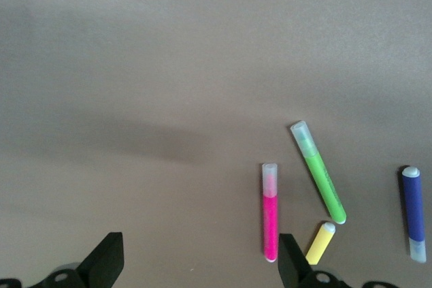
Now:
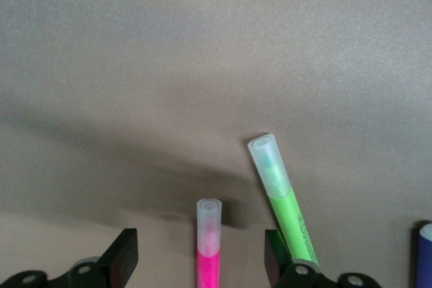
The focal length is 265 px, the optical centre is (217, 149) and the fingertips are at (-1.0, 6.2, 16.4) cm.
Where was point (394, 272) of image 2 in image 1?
[390, 203]
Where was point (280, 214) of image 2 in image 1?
[312, 167]
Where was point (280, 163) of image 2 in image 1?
[310, 137]
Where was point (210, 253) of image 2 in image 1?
[271, 195]
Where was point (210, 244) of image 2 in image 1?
[271, 189]
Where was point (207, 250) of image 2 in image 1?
[269, 193]
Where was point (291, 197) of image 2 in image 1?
[318, 156]
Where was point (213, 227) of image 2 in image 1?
[273, 179]
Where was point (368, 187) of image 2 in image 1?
[365, 147]
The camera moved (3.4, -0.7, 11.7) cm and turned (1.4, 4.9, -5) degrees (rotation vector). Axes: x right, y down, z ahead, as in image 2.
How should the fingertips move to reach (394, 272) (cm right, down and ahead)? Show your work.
Match in image 1: (390, 203)
Lens distortion: small
Corrected for the turn = (390, 203) rotated by (-1.4, -4.9, 5) degrees = (355, 220)
Shift in y = 220 - 272 = -52 px
Pixels from centre = 220 - 149 = 71 px
Depth = (focal length × move down - pixels from centre × move ahead) / shift = (265 × (-0.7) - 71 × 11.7) / (-52) = (-185.5 - 830.7) / (-52) = -1016.2 / (-52) = 19.5 cm
Right of the camera = (x - centre x) × depth / focal length = (394 - 217) × 19.5 / 265 = 13.0 cm
Down from the camera = (y - centre y) × depth / focal length = (272 - 149) × 19.5 / 265 = 9.1 cm
From the fingertips = (right, down, depth) - fingertips = (13.0, 9.1, 19.5) - (-1.0, 6.2, 16.4) = (14.0, 2.9, 3.1) cm
Is that point where the fingertips would close? no
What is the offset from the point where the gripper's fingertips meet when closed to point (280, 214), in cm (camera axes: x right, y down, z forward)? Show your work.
Match in image 1: (312, 167)
Lens distortion: small
Corrected for the turn = (312, 167) rotated by (-1.4, -4.9, 5) degrees = (285, 180)
Shift in y = 180 - 214 = -34 px
Pixels from centre = 180 - 149 = 31 px
Depth = (focal length × move down - pixels from centre × move ahead) / shift = (265 × (-0.7) - 31 × 11.7) / (-34) = (-185.5 - 362.7) / (-34) = -548.2 / (-34) = 16.1 cm
Right of the camera = (x - centre x) × depth / focal length = (280 - 217) × 16.1 / 265 = 3.8 cm
Down from the camera = (y - centre y) × depth / focal length = (214 - 149) × 16.1 / 265 = 3.9 cm
From the fingertips = (right, down, depth) - fingertips = (3.8, 3.9, 16.1) - (-1.0, 6.2, 16.4) = (4.8, -2.3, -0.3) cm
Is that point where the fingertips would close? no
